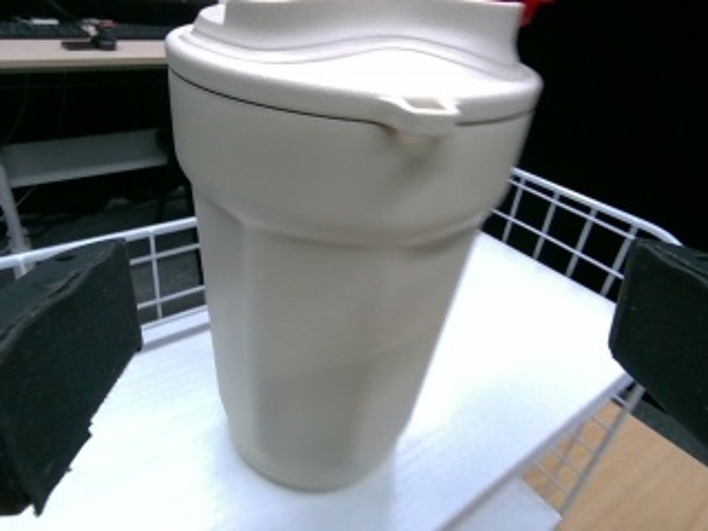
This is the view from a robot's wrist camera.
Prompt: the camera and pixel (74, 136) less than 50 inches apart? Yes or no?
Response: No

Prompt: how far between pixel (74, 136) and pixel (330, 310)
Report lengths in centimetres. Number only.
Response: 206.3

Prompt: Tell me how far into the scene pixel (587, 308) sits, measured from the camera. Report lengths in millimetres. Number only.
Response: 284

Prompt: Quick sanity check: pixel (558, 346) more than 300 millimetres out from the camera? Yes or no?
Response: No

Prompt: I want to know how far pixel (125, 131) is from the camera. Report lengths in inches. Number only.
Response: 76.2

